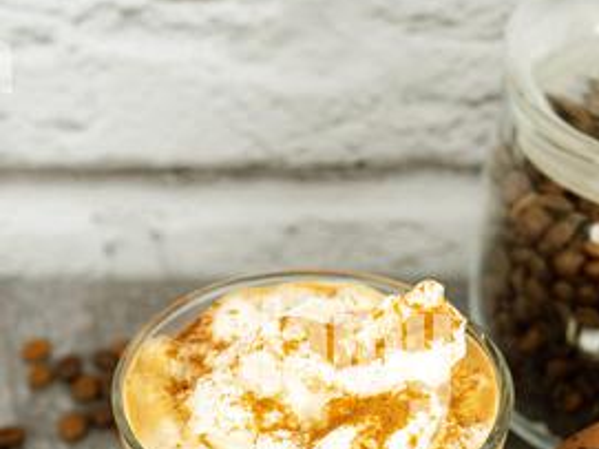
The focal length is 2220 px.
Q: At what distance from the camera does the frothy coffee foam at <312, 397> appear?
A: ~49.8 cm
